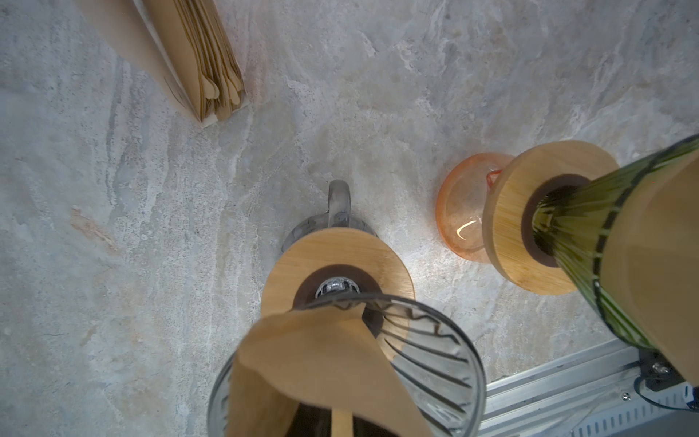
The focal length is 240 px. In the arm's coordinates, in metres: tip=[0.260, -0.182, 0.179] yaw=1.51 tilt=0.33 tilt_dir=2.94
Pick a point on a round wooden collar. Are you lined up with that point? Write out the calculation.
Round wooden collar: pixel (331, 246)
Spot straight below the gripper: (336, 294)
Error right in the image ≈ -0.003 m
Error up in the image ≈ 0.029 m
Image right, in the arm's axes = (cos(yaw), sin(yaw)) = (cos(1.51), sin(1.51)) = (0.061, 0.998)
Image up, in the arm's axes = (-sin(yaw), cos(yaw)) = (-0.998, 0.061)
Move = error right * image right + error up * image up = -0.003 * (0.061, 0.998) + 0.029 * (-0.998, 0.061) = (-0.029, -0.001) m
New position = tip + move = (0.260, -0.182) + (-0.029, -0.001) = (0.231, -0.183) m
Length of the move = sqrt((-0.029)^2 + (-0.001)^2) = 0.029 m
Lined up (within 0.02 m)? 0.029 >= 0.02, so no
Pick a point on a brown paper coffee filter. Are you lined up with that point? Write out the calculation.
Brown paper coffee filter: pixel (324, 366)
Spot straight below the gripper: (336, 294)
Error right in the image ≈ -0.006 m
Error up in the image ≈ 0.016 m (as if seen from straight overhead; perspective puts the point's pixel below the landing spot)
Image right, in the arm's axes = (cos(yaw), sin(yaw)) = (cos(1.51), sin(1.51)) = (0.061, 0.998)
Image up, in the arm's axes = (-sin(yaw), cos(yaw)) = (-0.998, 0.061)
Move = error right * image right + error up * image up = -0.006 * (0.061, 0.998) + 0.016 * (-0.998, 0.061) = (-0.016, -0.005) m
New position = tip + move = (0.260, -0.182) + (-0.016, -0.005) = (0.244, -0.187) m
Length of the move = sqrt((-0.016)^2 + (-0.005)^2) = 0.017 m
Lined up (within 0.02 m)? 0.017 < 0.02, so yes
